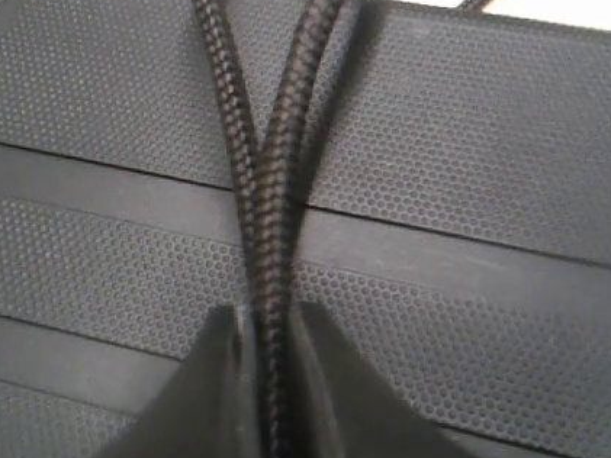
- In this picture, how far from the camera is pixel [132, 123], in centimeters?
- approx. 14.4 cm
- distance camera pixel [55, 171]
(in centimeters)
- approx. 14.1 cm
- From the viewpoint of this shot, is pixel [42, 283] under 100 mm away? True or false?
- false
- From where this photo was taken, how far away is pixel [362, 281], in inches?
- approx. 5.0 in
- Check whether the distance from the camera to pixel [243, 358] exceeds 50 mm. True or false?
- true
